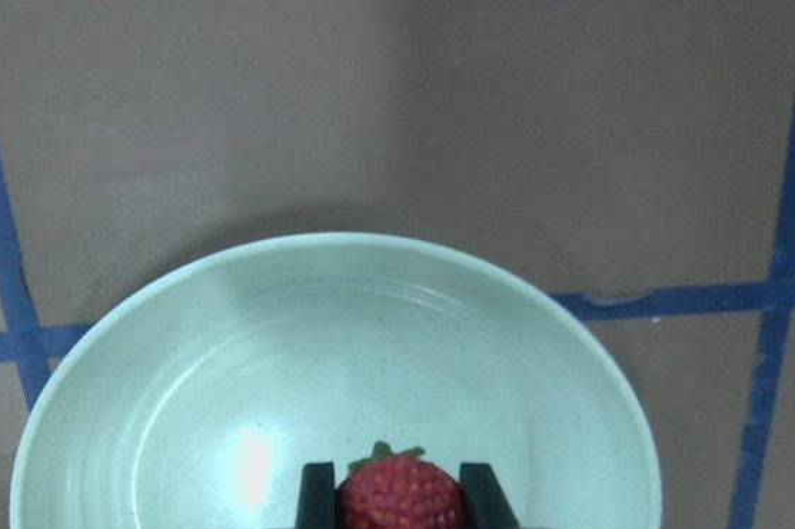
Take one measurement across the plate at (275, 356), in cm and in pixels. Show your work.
True size ≈ 17.4 cm
Edges: (20, 445), (629, 390)
Size in the image = sqrt((629 - 20)^2 + (445 - 390)^2) = 611 px
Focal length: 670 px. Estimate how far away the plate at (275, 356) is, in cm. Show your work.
Distance = focal length * true size / size in the image = 670 * 17.4 / 611 = 19.1 cm
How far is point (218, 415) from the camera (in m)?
0.208
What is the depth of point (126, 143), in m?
0.187
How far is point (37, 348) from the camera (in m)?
0.205
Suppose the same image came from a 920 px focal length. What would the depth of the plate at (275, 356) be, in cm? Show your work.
Distance = focal length * true size / size in the image = 920 * 17.4 / 611 = 26.2 cm
